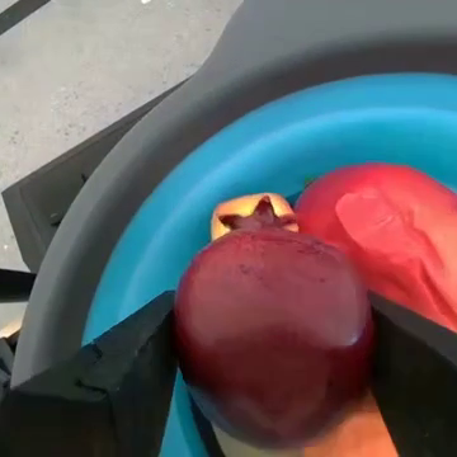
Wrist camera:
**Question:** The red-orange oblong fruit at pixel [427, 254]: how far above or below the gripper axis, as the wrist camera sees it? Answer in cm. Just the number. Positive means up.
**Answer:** +1.2

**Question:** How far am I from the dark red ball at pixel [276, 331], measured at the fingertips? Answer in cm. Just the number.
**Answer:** 2.8

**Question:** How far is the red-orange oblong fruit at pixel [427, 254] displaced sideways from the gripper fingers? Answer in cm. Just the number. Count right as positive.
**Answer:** +4.4

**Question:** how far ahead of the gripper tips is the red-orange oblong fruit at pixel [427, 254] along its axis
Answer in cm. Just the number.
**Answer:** 0.6

